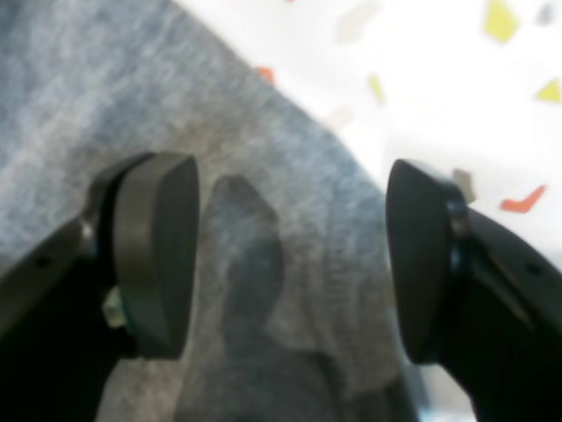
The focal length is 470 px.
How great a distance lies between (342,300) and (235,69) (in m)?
0.073

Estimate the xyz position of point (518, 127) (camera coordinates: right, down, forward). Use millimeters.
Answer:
(62, -22, 123)

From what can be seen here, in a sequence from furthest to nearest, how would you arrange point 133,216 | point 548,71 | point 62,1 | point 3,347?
point 62,1
point 548,71
point 133,216
point 3,347

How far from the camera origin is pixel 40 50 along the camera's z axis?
149mm

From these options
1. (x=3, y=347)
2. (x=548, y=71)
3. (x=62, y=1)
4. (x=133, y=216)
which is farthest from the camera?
(x=62, y=1)

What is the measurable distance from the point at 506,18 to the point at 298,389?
11.4cm

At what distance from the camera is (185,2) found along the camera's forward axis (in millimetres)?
143

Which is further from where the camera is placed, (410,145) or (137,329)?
(410,145)

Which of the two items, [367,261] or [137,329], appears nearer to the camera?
[137,329]

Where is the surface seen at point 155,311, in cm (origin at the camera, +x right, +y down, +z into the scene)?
(-2.3, 1.9, 8.6)

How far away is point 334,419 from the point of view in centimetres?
12.6

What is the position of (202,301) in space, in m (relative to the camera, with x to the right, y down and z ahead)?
(-0.023, 0.026, 0.135)

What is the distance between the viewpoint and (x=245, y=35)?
139 millimetres

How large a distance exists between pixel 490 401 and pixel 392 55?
92 millimetres

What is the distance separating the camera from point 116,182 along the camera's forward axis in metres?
0.090

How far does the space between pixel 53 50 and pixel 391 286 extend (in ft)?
0.405

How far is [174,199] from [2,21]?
0.105 meters

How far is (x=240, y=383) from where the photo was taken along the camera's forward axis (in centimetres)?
13.1

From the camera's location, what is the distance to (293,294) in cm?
13.1

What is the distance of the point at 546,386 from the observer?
63 mm

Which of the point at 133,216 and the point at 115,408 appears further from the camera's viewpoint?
the point at 115,408

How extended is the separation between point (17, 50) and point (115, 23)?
0.118 feet

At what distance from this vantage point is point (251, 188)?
0.446ft
